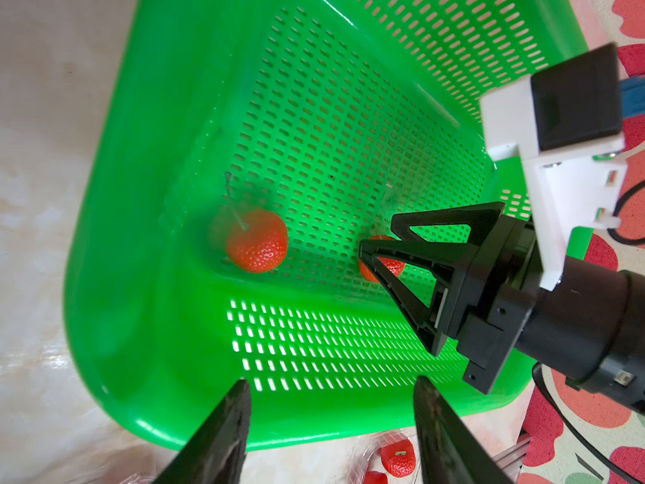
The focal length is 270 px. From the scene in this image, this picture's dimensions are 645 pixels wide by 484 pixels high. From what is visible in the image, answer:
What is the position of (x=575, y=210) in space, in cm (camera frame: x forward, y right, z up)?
(11.5, 11.0, 1.3)

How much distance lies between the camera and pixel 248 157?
181 millimetres

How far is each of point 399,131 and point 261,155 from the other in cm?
12.5

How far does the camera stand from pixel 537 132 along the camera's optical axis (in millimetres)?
100

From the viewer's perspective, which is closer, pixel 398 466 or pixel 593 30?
pixel 398 466

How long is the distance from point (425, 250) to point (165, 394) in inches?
5.60

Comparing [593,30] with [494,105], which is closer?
[494,105]

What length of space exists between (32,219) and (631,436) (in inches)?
34.00

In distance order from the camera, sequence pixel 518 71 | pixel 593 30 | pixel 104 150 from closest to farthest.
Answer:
pixel 104 150, pixel 518 71, pixel 593 30

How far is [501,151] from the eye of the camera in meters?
0.104

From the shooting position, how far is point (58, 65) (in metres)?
0.134

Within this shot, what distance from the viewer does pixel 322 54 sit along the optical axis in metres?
0.188

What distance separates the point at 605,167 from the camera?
0.108 m

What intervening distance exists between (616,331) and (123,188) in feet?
0.674

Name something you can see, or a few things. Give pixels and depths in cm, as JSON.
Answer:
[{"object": "green basket", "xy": [134, 251], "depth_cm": 8.9}]

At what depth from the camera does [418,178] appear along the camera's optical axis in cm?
25.9

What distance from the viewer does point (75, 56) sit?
0.136 meters

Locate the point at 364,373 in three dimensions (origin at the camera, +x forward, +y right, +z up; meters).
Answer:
(0.176, 0.027, -0.079)
